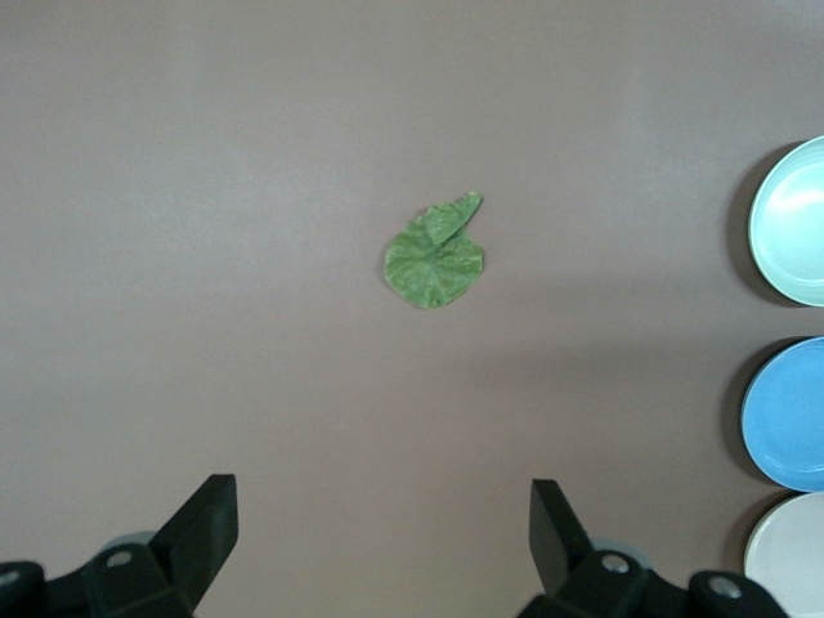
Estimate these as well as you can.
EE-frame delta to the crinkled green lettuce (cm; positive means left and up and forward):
[-3.3, 9.4, 43.3]
